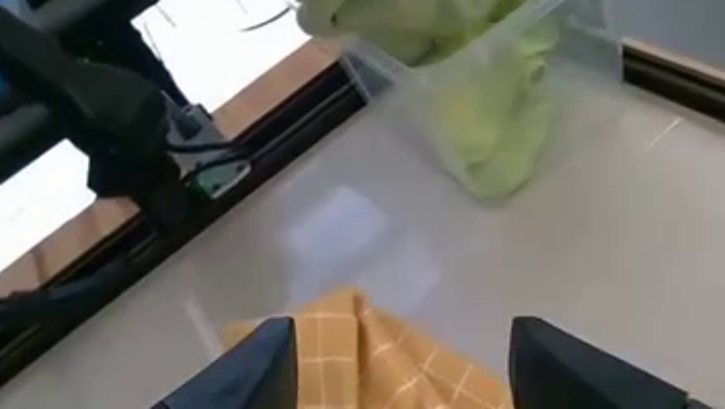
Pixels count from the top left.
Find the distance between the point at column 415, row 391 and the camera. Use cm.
41.6 centimetres
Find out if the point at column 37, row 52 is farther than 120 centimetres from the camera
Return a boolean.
False
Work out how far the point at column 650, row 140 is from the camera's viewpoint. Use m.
0.519 metres
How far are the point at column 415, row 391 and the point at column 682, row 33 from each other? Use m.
1.807 metres
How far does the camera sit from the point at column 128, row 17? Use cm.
89.9 centimetres
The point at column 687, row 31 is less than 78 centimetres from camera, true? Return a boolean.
False
